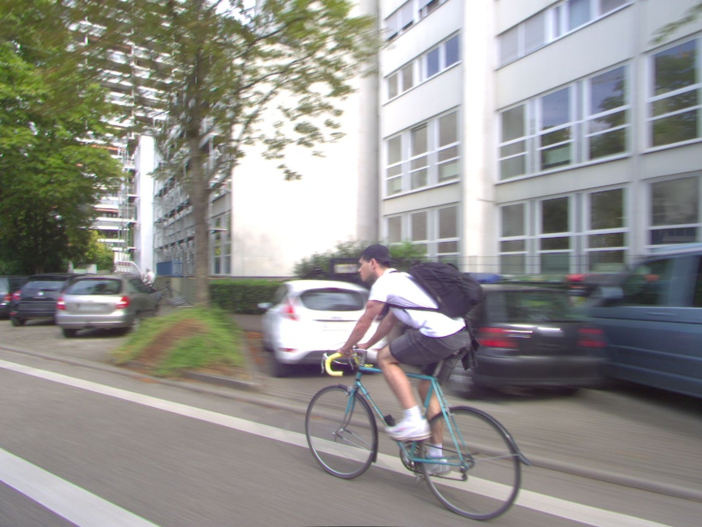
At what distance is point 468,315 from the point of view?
8.71 ft

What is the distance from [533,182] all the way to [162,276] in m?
22.5

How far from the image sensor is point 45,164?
17289 millimetres

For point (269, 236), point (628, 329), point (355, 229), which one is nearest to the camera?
point (628, 329)

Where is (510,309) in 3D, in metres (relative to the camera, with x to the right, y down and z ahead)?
(0.95, 0.26, 2.56)

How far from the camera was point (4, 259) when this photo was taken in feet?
79.6

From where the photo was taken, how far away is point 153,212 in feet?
113

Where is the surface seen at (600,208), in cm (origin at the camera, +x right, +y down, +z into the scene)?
(896, -189, 1549)

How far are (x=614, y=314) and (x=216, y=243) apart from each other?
19532mm

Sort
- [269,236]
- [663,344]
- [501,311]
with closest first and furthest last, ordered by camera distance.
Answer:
[501,311], [663,344], [269,236]

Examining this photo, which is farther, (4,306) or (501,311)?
(4,306)

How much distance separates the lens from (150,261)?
3424cm

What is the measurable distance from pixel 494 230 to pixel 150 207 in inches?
1087

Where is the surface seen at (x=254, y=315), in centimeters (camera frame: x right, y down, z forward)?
(-336, 177, 1501)

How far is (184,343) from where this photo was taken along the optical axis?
6.62m

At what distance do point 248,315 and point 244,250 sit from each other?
4.86 metres

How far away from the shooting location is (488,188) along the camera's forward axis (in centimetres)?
1755

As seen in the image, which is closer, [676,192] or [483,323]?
[483,323]

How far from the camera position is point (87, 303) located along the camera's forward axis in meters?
9.97

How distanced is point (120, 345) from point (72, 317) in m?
2.29

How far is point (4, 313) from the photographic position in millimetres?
15841

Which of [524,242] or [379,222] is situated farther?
[379,222]

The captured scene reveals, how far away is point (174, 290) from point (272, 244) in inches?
206
